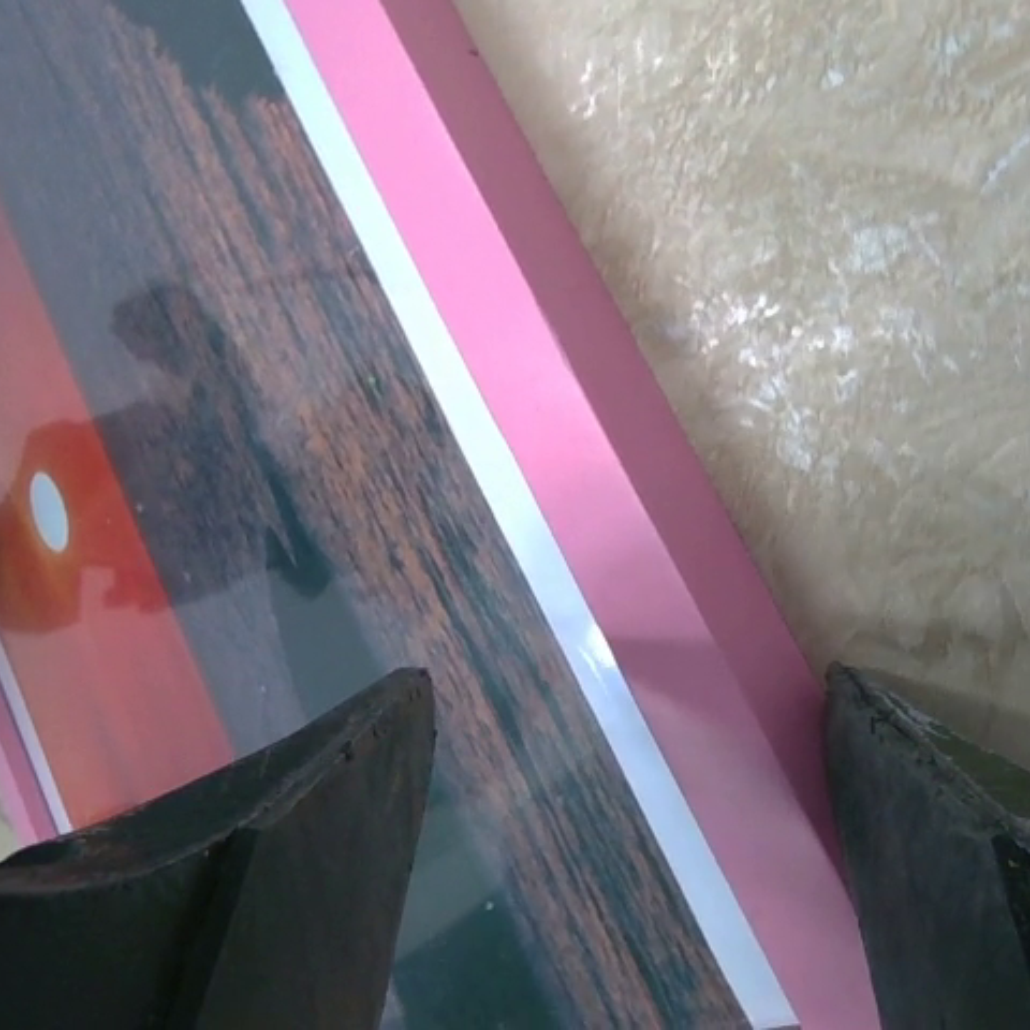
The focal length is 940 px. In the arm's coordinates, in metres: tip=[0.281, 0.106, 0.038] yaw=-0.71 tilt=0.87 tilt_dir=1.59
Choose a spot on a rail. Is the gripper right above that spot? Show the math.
Rail: pixel (567, 432)
Going straight down, the gripper lands at: (642, 684)
Gap right in the image ≈ -0.013 m
Gap up in the image ≈ 0.040 m
Image right, in the arm's axes = (cos(yaw), sin(yaw)) = (cos(-0.71), sin(-0.71)) = (0.758, -0.652)
Image up, in the arm's axes = (-sin(yaw), cos(yaw)) = (0.652, 0.758)
Move = gap right × image right + gap up × image up = -0.013 × (0.758, -0.652) + 0.040 × (0.652, 0.758) = (0.016, 0.039) m
Target = tip + move = (0.281, 0.106) + (0.016, 0.039) = (0.297, 0.145) m
Length of the move = √(0.016² + 0.039²) = 0.042 m
Lined up (within 0.02 m)? 0.042 ≥ 0.02, so no
